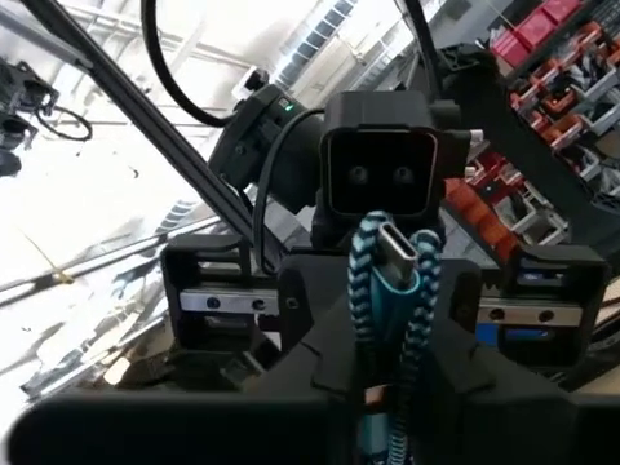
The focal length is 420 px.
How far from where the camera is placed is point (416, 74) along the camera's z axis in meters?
0.429

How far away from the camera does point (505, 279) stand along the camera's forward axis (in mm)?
179

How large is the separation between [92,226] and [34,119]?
1.465 metres

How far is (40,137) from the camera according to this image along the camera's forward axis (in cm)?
268.3

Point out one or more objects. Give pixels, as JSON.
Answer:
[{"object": "cable", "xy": [419, 320]}]

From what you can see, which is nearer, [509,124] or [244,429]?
[244,429]

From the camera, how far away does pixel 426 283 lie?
0.072 m

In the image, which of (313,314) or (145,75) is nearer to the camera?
(313,314)

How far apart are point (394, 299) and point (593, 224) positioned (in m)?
0.530

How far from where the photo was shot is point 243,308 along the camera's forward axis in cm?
18.8

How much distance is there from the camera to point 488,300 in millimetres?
177

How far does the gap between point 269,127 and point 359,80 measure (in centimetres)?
450.4

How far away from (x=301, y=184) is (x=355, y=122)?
82 mm

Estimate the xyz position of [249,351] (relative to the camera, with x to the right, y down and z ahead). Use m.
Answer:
(-0.028, 0.056, 0.197)

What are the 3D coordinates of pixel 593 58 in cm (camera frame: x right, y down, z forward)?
(127.8, -78.3, 180.1)

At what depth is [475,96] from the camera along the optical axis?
0.484 m

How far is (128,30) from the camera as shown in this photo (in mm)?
2704

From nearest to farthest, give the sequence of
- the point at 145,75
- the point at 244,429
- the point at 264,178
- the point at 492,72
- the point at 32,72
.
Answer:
1. the point at 244,429
2. the point at 264,178
3. the point at 492,72
4. the point at 32,72
5. the point at 145,75
